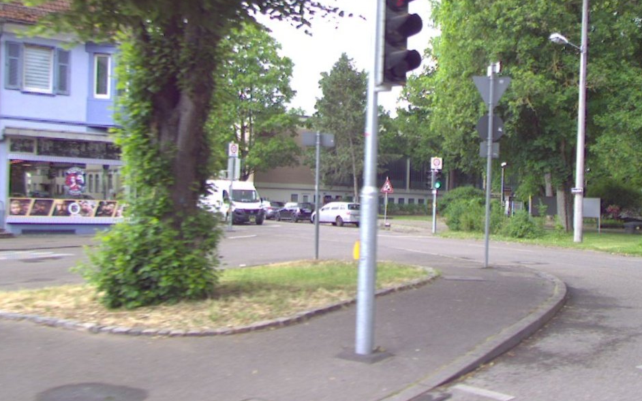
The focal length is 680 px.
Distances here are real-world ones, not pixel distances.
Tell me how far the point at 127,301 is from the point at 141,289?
0.24 m

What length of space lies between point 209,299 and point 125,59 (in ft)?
10.1

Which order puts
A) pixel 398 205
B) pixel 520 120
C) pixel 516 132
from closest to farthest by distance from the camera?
1. pixel 516 132
2. pixel 520 120
3. pixel 398 205

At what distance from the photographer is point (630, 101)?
3110 cm

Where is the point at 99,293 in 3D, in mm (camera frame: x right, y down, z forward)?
(-2717, 1098, 8461)

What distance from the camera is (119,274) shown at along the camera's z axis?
26.4 ft

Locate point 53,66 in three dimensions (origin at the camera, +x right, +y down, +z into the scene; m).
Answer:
(-9.62, -4.68, 24.84)

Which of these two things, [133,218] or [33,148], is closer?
[133,218]

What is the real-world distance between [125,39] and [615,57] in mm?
29161

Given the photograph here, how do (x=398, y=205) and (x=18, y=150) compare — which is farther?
(x=398, y=205)

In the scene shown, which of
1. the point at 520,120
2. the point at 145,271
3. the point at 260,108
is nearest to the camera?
the point at 145,271

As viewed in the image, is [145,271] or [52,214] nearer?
[145,271]

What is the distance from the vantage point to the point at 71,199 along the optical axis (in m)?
25.1

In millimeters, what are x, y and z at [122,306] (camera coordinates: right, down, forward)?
(-2349, 1207, 8134)

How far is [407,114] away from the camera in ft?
240

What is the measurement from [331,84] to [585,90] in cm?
2984

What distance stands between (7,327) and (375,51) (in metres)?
4.89

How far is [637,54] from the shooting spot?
1274 inches

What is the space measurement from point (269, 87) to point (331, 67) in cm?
698

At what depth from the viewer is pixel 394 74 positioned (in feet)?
19.0

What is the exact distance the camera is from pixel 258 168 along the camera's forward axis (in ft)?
210

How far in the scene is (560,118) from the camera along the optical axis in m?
32.1

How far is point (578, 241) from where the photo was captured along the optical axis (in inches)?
1064
